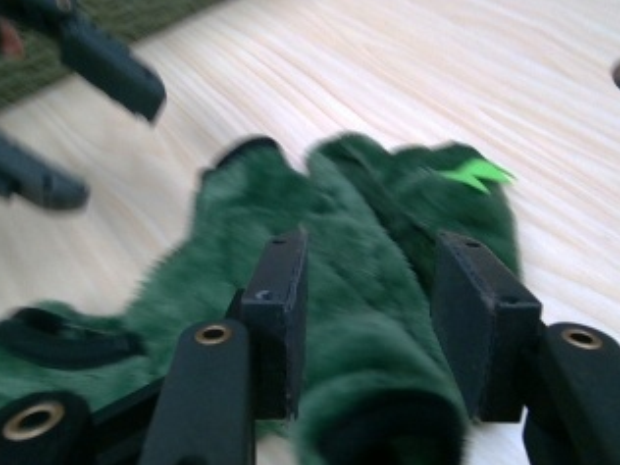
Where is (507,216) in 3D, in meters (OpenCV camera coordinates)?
(0.085, -0.007, 0.179)

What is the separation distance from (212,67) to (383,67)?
0.399 feet

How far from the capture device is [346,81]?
0.935ft

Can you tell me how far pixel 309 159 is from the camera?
0.747 ft

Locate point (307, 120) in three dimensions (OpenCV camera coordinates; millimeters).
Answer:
(-2, -70, 268)

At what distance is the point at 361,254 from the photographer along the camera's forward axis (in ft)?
0.56

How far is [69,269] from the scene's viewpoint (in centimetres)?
22.8

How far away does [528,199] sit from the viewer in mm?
219

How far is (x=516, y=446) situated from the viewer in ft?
0.52

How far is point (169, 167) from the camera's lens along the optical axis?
0.26 m

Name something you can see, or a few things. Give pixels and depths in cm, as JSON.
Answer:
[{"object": "cloth", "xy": [346, 224], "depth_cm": 17.8}]

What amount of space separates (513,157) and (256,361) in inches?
8.54

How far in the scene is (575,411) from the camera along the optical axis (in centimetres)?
5.0

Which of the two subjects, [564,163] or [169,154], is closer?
[564,163]

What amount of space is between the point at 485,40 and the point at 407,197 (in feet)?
0.62

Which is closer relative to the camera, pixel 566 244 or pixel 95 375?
pixel 95 375

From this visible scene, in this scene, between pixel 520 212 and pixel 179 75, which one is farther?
pixel 179 75

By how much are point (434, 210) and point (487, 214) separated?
0.02 m
